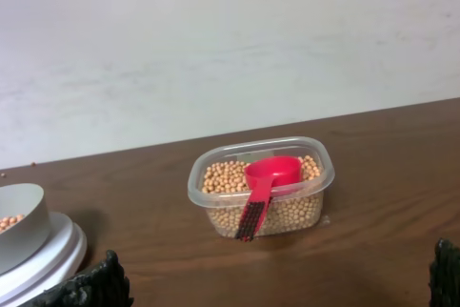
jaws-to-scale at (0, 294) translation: left by 9.8 in, down by 5.9 in, forward by 5.3 in
